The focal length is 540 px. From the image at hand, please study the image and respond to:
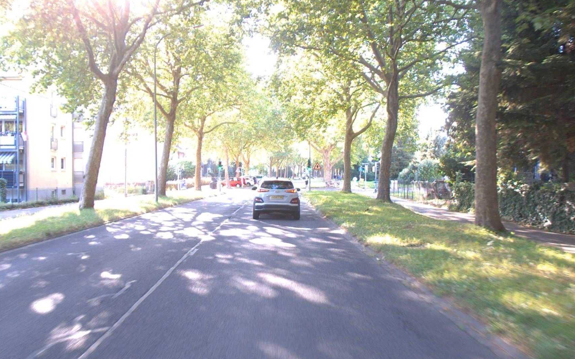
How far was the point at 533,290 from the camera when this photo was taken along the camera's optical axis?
21.7ft

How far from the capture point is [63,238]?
1315 centimetres

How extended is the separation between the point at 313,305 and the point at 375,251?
485cm

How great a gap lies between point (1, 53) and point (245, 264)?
21580 millimetres

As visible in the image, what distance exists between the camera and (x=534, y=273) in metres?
7.58

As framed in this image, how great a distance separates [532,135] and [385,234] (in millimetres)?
6846

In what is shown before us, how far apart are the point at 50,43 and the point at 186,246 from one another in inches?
409

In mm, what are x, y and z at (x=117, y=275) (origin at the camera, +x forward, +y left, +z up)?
(8444, 2672, -1434)

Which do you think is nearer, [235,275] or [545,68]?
[235,275]

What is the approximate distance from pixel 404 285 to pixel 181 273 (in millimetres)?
3482

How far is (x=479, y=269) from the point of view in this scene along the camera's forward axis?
8012mm

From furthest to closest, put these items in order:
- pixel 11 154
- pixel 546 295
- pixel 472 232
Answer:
pixel 11 154 → pixel 472 232 → pixel 546 295

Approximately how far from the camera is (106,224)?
682 inches

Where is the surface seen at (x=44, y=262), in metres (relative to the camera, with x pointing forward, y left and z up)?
(9.65, 4.36, -1.42)

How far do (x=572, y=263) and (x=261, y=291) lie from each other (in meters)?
5.03

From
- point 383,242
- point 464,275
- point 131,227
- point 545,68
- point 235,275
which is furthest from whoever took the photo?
point 131,227

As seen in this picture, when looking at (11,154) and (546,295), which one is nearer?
(546,295)

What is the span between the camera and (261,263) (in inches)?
388

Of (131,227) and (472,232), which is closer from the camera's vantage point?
(472,232)

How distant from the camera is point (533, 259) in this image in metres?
9.18

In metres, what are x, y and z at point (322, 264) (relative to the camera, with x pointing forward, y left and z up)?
(9.74, -0.63, -1.45)

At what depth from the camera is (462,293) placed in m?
6.82

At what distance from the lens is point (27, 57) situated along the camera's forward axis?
2106 cm
